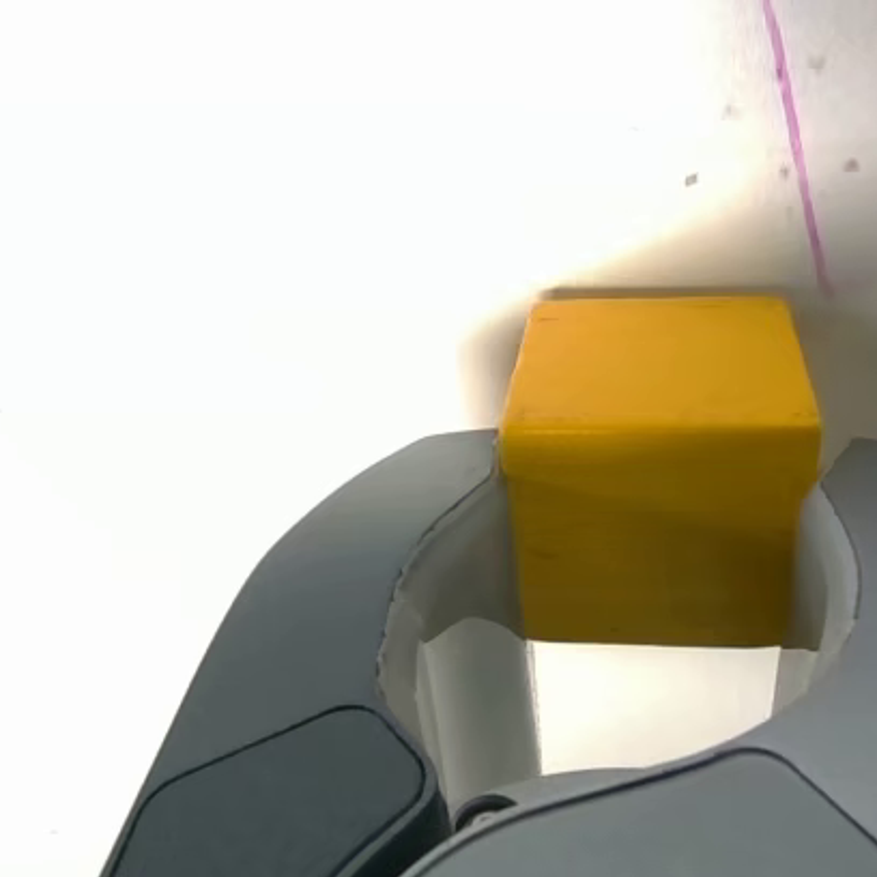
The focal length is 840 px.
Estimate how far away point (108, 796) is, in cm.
29.3
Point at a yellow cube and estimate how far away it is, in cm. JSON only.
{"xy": [658, 467], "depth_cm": 10.1}
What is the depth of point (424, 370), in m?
0.156
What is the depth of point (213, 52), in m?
0.126
